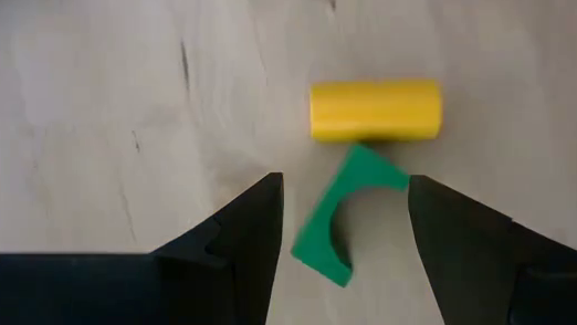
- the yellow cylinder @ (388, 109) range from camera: 16.4 cm.
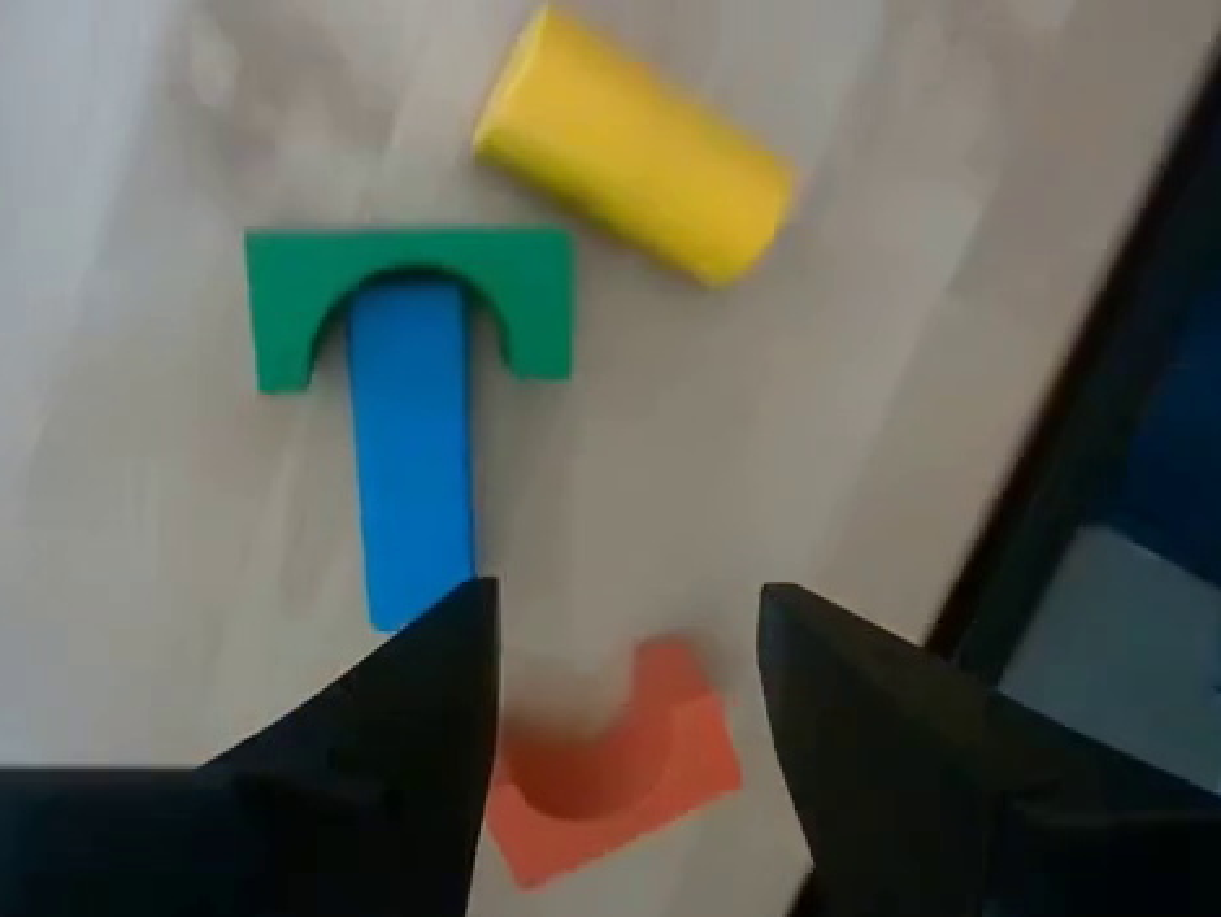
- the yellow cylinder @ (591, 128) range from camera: 15.7 cm.
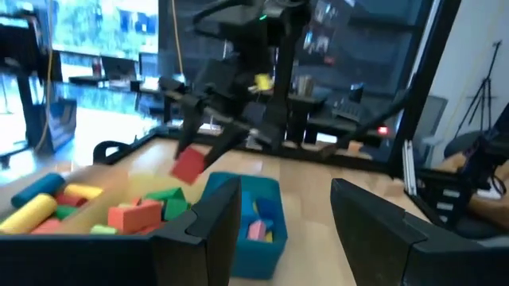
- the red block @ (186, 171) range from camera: 32.4 cm.
